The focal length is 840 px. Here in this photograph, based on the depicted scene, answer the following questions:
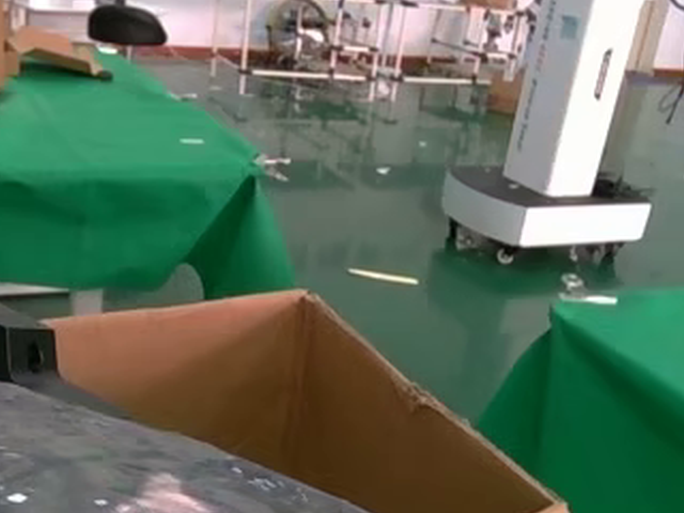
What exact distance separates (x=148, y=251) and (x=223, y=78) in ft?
14.49

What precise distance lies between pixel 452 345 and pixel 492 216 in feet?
2.20

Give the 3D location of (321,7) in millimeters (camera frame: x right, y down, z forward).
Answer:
(-146, -1684, 5714)

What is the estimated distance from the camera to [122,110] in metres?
1.63

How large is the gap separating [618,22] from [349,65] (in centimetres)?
312.8

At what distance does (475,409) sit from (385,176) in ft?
6.50

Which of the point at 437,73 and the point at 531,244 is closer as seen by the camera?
the point at 531,244

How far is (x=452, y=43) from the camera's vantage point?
6121 millimetres

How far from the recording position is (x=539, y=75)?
3024 millimetres

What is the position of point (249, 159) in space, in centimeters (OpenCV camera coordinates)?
(-16.0, -16.5, 142.3)

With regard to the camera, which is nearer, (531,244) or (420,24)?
(531,244)

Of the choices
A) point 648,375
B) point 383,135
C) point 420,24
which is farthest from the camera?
point 420,24

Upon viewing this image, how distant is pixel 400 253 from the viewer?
124.22 inches

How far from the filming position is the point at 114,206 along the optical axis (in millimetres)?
1295

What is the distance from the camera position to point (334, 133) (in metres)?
4.66

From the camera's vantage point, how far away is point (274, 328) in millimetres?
543

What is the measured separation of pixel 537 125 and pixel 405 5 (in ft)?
10.07

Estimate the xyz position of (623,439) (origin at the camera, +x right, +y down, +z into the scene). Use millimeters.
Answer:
(298, 196, 931)

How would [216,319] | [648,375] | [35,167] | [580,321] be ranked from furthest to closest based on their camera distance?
1. [35,167]
2. [580,321]
3. [648,375]
4. [216,319]

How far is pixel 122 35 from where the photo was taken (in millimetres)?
3614

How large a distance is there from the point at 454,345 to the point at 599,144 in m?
1.04

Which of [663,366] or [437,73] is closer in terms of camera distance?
[663,366]

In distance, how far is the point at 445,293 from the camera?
113.16 inches
